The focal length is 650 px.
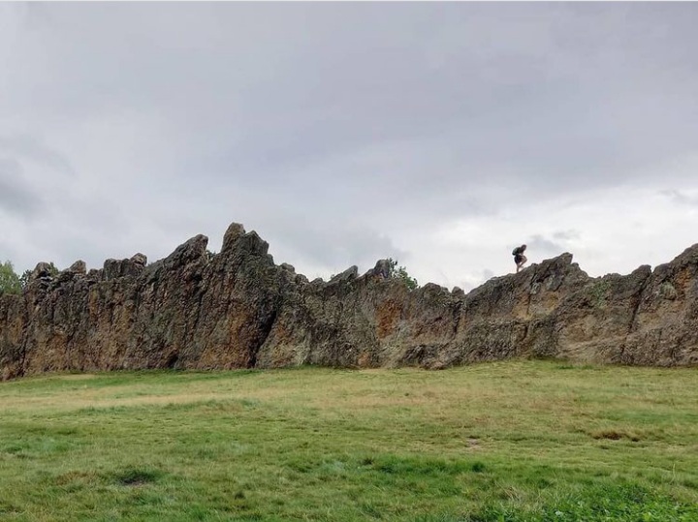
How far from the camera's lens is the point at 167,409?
28.1 m

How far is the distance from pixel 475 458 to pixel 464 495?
3.04m

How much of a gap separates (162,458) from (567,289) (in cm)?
3800

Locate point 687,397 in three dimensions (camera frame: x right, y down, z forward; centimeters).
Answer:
(1406, 567, 2712)

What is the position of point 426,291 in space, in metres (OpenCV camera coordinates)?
(6.58, 2.57, 55.81)

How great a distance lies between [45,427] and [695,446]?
817 inches

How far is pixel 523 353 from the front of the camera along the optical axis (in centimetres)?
4606

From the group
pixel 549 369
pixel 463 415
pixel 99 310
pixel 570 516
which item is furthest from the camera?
pixel 99 310

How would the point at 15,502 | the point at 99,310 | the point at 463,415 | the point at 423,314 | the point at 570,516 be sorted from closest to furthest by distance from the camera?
the point at 570,516 → the point at 15,502 → the point at 463,415 → the point at 423,314 → the point at 99,310

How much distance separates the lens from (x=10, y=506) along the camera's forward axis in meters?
12.6

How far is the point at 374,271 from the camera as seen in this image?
60531 mm

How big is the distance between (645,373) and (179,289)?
1795 inches

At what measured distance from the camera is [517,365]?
140ft

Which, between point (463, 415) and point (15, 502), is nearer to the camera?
point (15, 502)

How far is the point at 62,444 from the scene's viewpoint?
1934 centimetres

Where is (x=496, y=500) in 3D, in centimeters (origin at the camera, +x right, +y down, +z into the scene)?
(281, 456, 1244)

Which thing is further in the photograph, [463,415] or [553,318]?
[553,318]

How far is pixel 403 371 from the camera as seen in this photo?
47625 millimetres

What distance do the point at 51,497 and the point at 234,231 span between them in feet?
177

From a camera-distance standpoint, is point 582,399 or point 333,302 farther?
point 333,302

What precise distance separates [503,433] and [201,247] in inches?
2090

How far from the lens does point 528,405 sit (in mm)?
25688

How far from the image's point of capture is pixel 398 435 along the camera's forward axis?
20.4m
